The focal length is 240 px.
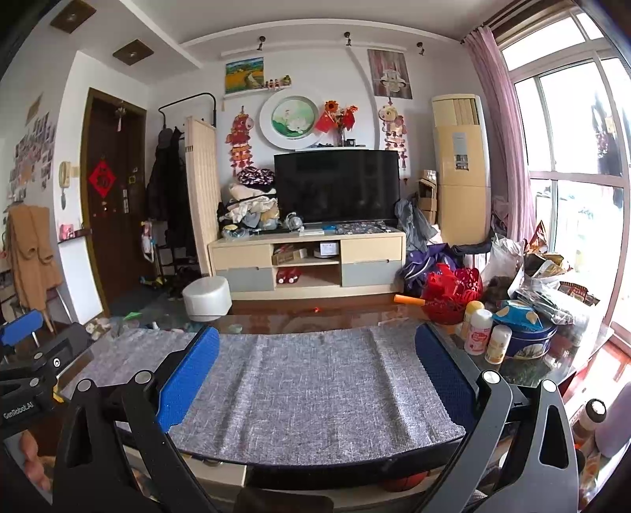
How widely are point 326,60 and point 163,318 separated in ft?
8.868

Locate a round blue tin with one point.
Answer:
(527, 341)

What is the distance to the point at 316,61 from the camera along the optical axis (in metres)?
1.797

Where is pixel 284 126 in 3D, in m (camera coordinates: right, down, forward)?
(-0.286, -1.226, 1.989)

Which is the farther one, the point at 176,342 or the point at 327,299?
the point at 327,299

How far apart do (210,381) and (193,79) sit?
9.061ft

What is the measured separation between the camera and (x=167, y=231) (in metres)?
2.039

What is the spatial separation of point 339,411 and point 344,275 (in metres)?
1.406

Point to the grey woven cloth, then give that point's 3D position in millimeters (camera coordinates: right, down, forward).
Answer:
(312,391), at (-6, 261, 434)

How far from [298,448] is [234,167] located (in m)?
2.252

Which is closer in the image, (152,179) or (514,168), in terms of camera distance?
(514,168)

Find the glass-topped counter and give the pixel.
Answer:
(316,314)

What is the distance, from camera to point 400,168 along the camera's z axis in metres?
2.063

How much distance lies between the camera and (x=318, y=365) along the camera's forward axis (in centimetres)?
51.6

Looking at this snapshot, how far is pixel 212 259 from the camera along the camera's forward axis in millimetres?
1753

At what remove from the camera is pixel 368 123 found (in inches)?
77.56

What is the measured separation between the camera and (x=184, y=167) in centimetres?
197.2

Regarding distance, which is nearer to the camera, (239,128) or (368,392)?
(368,392)

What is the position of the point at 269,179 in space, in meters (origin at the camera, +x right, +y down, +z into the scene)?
(-0.390, -0.682, 1.960)

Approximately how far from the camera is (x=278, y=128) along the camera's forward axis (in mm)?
1991
